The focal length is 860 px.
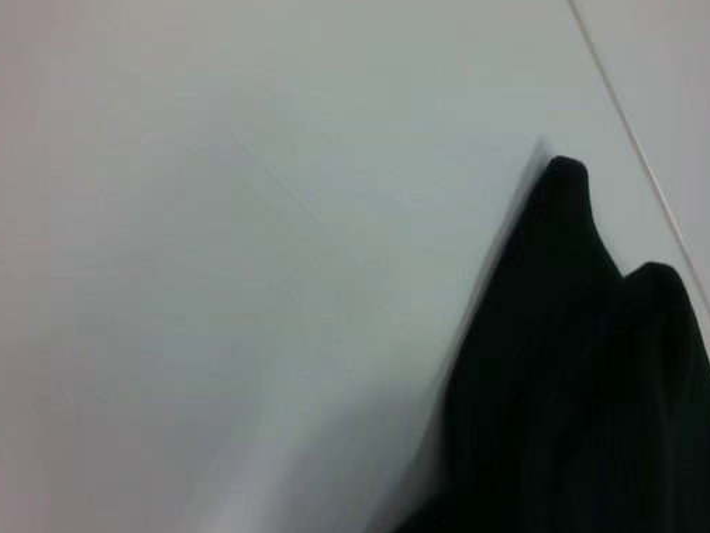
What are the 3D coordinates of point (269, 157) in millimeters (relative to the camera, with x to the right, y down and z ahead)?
(-19, -24, 188)

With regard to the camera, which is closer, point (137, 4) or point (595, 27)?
point (137, 4)

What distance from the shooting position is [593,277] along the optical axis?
0.279 m

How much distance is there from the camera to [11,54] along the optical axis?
0.143 meters

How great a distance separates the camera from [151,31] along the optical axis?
0.547 ft

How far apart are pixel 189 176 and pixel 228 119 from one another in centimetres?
1.8

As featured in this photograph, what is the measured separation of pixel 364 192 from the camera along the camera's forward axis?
0.212m

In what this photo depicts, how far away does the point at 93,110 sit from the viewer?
15.4cm

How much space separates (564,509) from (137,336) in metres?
0.122

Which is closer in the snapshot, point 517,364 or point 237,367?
point 237,367

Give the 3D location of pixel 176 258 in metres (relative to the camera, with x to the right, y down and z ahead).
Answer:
(-0.034, -0.002, 0.164)

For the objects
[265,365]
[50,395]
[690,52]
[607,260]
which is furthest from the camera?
[690,52]

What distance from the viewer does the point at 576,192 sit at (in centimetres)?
28.4

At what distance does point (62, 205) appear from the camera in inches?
5.79

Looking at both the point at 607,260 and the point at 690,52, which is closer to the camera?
the point at 607,260

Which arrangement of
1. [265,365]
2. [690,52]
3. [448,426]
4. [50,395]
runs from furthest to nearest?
1. [690,52]
2. [448,426]
3. [265,365]
4. [50,395]

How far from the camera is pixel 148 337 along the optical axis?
0.157 m

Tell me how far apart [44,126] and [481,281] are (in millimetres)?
138

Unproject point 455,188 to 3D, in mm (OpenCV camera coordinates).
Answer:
(28, -22, 244)

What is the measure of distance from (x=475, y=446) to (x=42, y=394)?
0.121 metres

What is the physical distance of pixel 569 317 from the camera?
265mm

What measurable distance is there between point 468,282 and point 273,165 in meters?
0.078

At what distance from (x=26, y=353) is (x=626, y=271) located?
0.792 feet
